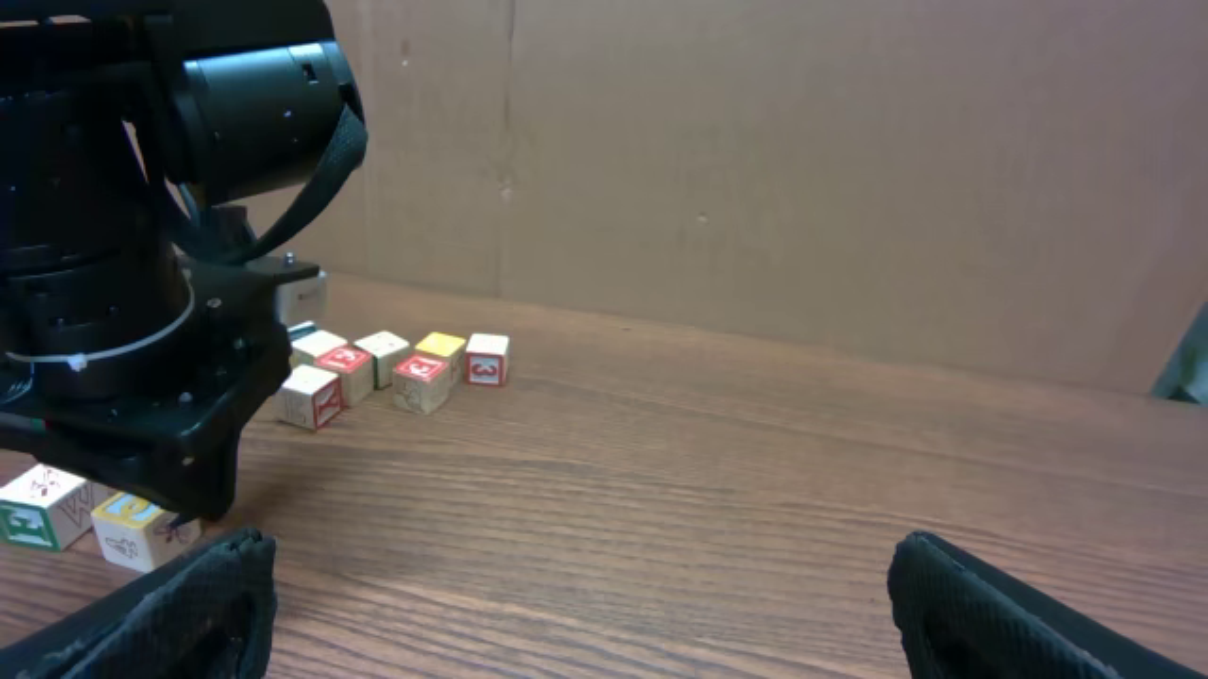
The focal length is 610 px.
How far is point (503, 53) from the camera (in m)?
0.544
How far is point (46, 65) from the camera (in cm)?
16.9
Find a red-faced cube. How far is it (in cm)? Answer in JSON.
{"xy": [487, 346], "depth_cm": 47.5}
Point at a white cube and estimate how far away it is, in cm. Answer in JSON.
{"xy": [48, 498], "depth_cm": 29.0}
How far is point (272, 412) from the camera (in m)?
0.419
